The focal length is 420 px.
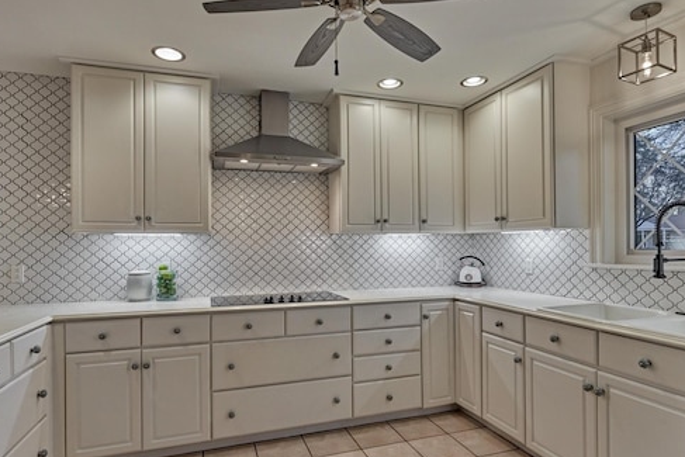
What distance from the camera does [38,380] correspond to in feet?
6.95

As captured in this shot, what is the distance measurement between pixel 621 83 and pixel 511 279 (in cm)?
160

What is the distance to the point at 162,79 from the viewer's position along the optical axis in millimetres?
2778

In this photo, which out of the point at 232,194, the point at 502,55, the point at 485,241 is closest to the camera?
the point at 502,55

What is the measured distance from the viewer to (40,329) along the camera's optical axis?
7.09ft

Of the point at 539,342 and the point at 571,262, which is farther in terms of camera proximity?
the point at 571,262

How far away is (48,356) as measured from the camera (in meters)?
2.24

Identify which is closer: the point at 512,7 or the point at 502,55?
the point at 512,7

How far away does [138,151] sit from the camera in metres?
2.72

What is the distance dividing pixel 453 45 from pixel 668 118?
1.33 meters

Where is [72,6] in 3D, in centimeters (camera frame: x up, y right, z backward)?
(106, -129, -203)

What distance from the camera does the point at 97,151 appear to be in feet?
8.66

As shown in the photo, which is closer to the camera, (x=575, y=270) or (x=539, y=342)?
(x=539, y=342)

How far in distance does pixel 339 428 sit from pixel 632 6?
2974mm

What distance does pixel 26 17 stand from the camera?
6.98 ft

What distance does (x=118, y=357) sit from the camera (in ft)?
7.79

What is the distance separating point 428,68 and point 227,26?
4.28 ft

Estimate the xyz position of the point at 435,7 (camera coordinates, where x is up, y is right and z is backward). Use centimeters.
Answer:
(108, 45, -210)

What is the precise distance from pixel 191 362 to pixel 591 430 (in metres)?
2.20

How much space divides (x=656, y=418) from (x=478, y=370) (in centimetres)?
122

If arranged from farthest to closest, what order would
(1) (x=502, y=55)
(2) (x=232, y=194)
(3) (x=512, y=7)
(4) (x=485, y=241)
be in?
(4) (x=485, y=241), (2) (x=232, y=194), (1) (x=502, y=55), (3) (x=512, y=7)

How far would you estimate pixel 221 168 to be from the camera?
312 centimetres

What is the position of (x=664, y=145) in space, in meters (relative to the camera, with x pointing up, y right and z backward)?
(0.49, 1.92, -2.53)
